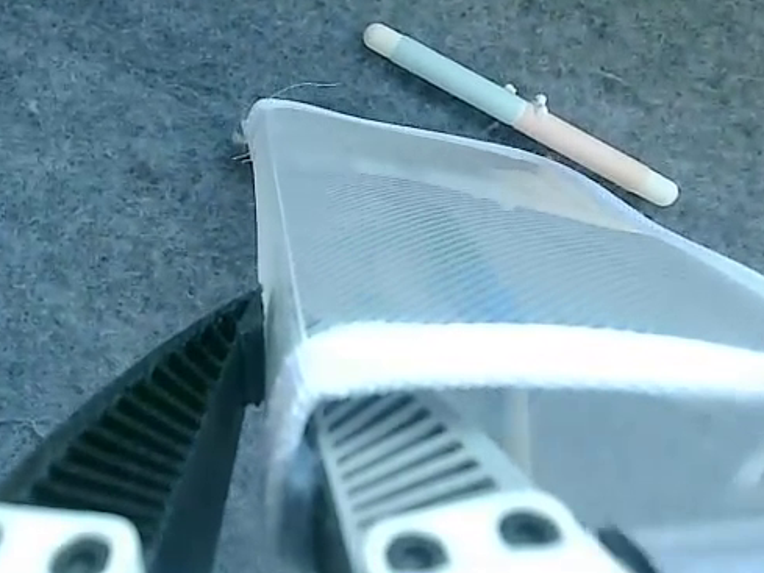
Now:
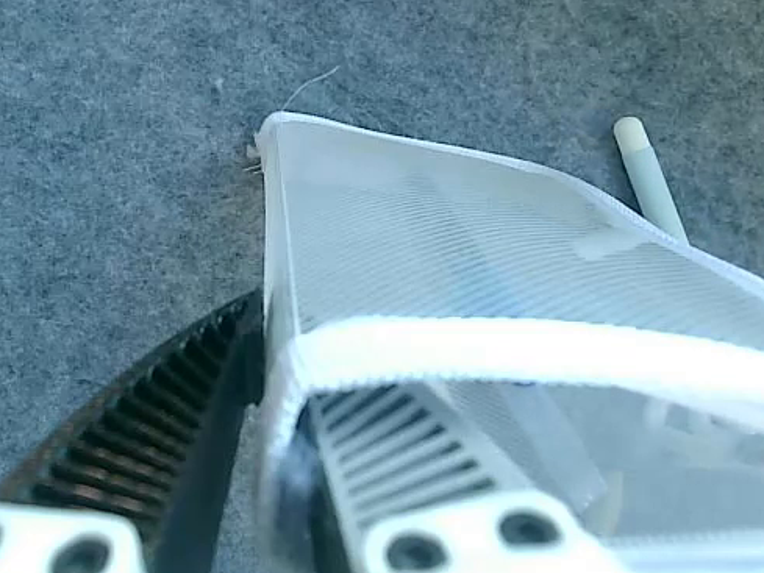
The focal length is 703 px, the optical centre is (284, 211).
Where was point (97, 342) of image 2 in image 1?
[0, 385]
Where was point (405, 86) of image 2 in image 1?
[209, 48]
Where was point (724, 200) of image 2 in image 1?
[537, 51]
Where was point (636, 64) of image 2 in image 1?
out of view
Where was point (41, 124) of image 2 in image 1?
out of view
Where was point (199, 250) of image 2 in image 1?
[67, 267]
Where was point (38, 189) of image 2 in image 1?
out of view
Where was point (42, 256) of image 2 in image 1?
out of view
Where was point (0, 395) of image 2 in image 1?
out of view
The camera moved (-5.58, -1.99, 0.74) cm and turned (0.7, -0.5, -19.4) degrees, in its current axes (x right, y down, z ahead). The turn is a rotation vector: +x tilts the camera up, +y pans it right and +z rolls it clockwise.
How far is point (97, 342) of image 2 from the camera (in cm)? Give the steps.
Match in image 1: (0, 385)
Lens distortion: small
Without the rotation = (0, 385) rotated by (-0.7, 0.5, 19.4) degrees = (-37, 290)
Shift in x = -37 - 97 = -134 px
Pixels from centre = -37 - 284 = -321 px
Depth = (focal length · move right - pixels from centre · move ahead) / shift = (703 · (-5.58) - (-321) · 0.74) / (-134) = (-3922.74 - (-237.54)) / (-134) = -3685.2 / (-134) = 27.5 cm
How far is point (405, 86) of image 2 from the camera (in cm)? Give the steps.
Match in image 1: (209, 48)
Lens distortion: small
Without the rotation = (209, 48) rotated by (-0.7, 0.5, 19.4) degrees = (272, 42)
Shift in x = 272 - 405 = -133 px
Pixels from centre = 272 - 284 = -12 px
Depth = (focal length · move right - pixels from centre · move ahead) / shift = (703 · (-5.58) - (-12) · 0.74) / (-133) = (-3922.74 - (-8.88)) / (-133) = -3913.86 / (-133) = 29.4 cm
